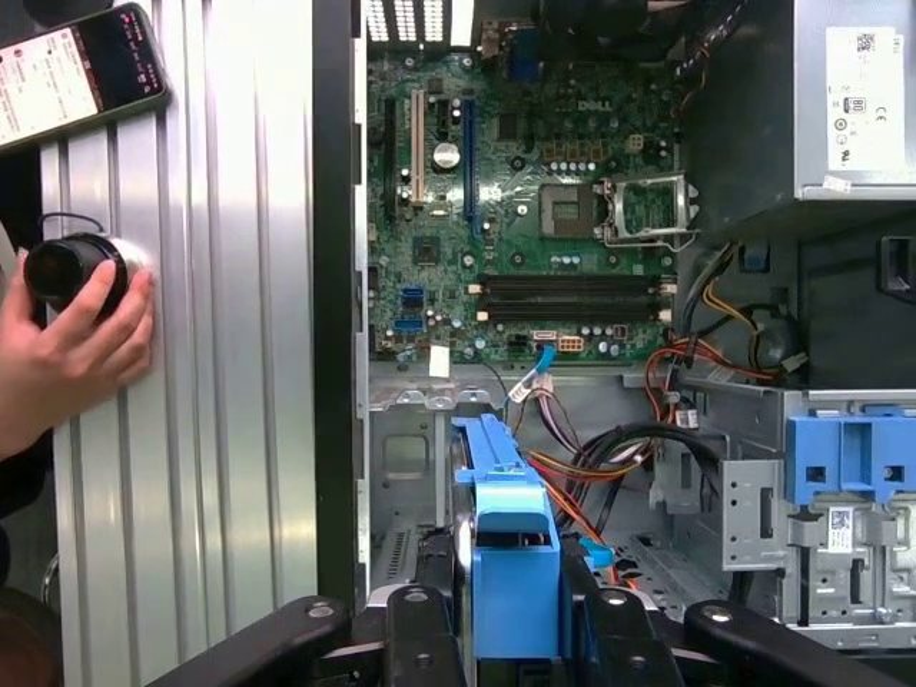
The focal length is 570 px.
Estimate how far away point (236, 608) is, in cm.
46.2
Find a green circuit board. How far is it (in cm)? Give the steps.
Pixel: (570, 129)
Edges: (523, 83), (523, 359)
Size in the image = 359 - 83 = 276 px
True size ≈ 21.8 cm
Depth = focal length * true size / size in the image = 570 * 21.8 / 276 = 45.0 cm
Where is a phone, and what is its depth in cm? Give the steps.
Pixel: (90, 72)
Edges: (57, 27), (86, 126)
Size in the image = sqrt((86 - 57)^2 + (126 - 27)^2) = 103 px
True size ≈ 7.9 cm
Depth = focal length * true size / size in the image = 570 * 7.9 / 103 = 43.7 cm
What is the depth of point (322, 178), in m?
0.28
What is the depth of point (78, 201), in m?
0.45
